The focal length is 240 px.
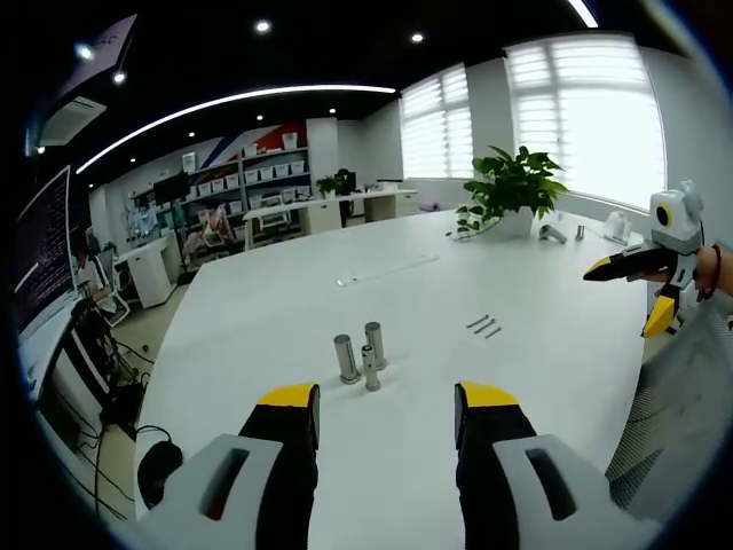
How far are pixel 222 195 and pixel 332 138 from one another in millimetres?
2771

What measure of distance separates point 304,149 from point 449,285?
523.9cm

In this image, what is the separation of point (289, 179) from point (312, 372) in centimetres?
523.5

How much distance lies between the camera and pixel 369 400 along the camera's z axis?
25.7cm

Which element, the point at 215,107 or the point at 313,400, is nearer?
the point at 313,400

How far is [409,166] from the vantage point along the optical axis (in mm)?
4041

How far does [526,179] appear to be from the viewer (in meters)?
0.715

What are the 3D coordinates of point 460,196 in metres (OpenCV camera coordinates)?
(1.105, -1.177, 3.149)

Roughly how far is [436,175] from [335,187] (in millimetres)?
1588

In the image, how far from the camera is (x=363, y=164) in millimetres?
5384

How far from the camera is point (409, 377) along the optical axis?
28.6 centimetres

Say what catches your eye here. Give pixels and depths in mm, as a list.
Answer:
- metal pins [367, 355]: 257 mm

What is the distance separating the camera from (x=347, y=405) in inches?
9.90

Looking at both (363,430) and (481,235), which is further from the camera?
(481,235)

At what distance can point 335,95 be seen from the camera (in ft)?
13.246

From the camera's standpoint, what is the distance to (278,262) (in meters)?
0.746

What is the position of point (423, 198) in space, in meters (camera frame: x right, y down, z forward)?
(0.683, -1.366, 3.878)

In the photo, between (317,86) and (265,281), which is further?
(317,86)
